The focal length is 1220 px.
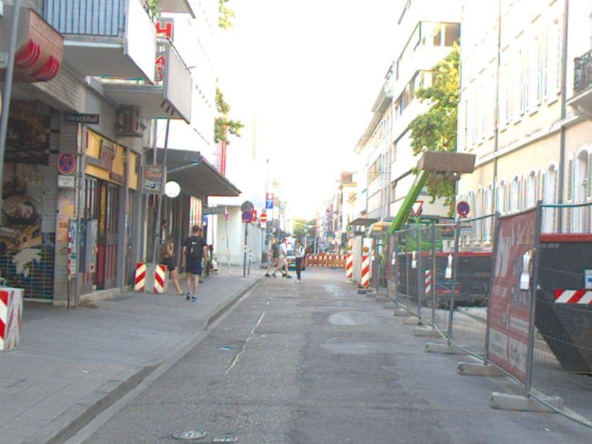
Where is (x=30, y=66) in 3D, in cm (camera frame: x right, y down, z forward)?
(-394, -221, 1824)

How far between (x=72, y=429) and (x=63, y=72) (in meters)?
10.9

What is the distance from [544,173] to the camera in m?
36.4

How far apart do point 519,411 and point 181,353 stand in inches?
306

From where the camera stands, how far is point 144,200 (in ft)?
114

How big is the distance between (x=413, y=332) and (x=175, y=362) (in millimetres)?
7619

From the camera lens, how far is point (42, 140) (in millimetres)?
25038

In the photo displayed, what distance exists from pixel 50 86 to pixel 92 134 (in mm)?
6369

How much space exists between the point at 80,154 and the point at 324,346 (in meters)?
7.43

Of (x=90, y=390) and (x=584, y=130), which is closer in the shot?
(x=90, y=390)

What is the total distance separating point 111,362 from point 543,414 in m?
6.30

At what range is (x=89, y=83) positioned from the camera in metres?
24.8

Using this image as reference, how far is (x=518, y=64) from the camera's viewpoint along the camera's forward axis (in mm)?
41357

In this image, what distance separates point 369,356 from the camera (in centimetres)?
1813

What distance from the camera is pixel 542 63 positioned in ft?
121

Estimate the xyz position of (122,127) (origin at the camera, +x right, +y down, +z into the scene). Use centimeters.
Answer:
(-421, -217, 2976)

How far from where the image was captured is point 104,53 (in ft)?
69.0

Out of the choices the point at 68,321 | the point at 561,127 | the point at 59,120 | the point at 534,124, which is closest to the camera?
the point at 68,321

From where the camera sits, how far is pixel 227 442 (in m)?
9.74

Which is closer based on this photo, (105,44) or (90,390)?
(90,390)

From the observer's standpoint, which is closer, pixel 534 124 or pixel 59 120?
pixel 59 120

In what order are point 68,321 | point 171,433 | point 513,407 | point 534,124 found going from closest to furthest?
point 171,433 → point 513,407 → point 68,321 → point 534,124

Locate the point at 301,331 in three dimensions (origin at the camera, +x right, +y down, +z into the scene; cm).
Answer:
(12, 203, 2373)
